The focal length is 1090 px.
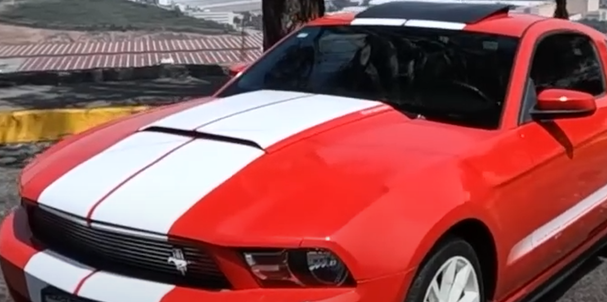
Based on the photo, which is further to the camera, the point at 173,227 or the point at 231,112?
the point at 231,112

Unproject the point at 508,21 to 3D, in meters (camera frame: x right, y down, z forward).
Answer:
(0.93, -0.58, 4.92)

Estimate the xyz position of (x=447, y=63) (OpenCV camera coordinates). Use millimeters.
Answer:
(615, -372, 4637)

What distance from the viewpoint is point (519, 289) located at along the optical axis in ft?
13.9

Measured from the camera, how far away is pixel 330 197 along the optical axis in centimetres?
349

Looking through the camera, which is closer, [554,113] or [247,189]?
[247,189]

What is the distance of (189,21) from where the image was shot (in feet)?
86.2

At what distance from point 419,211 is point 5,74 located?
9741 millimetres

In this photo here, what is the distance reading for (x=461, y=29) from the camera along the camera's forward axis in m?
4.80

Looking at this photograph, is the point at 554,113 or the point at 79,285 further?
the point at 554,113

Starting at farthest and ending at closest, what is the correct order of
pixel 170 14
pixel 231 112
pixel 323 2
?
pixel 170 14 > pixel 323 2 > pixel 231 112

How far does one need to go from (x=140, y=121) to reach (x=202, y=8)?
1910 cm

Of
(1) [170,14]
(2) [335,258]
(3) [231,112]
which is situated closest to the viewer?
(2) [335,258]

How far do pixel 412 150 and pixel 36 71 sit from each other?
382 inches

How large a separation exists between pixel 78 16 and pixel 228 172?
23.6 meters

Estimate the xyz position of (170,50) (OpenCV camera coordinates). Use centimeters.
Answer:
(-189, -144, 1595)

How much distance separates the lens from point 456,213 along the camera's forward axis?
3631mm

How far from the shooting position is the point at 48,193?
149 inches

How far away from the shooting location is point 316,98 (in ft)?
15.0

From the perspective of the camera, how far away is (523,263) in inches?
164

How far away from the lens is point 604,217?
5.02m

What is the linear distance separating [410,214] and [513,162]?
0.78m

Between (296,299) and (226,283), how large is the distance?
231mm
